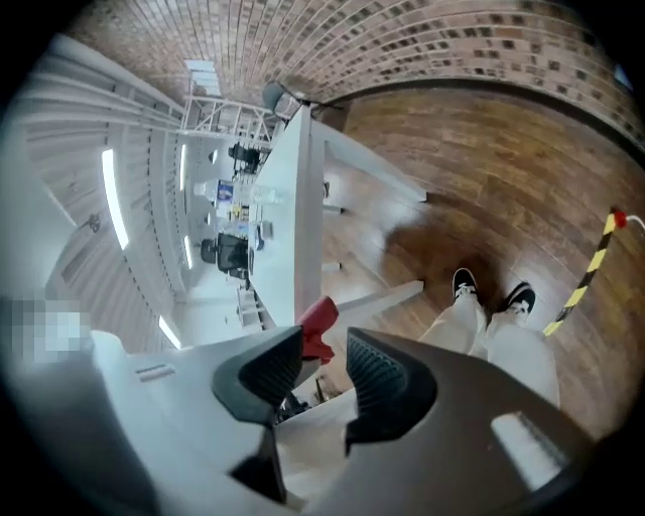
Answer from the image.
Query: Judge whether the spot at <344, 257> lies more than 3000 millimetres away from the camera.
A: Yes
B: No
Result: B: No
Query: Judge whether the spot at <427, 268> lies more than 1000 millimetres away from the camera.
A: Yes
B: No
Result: B: No
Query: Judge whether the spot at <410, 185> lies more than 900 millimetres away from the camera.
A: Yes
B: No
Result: B: No
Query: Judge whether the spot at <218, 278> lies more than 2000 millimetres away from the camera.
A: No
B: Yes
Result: B: Yes
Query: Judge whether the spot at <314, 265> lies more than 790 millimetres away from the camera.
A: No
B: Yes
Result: A: No
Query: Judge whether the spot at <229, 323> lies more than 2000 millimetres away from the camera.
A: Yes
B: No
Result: A: Yes
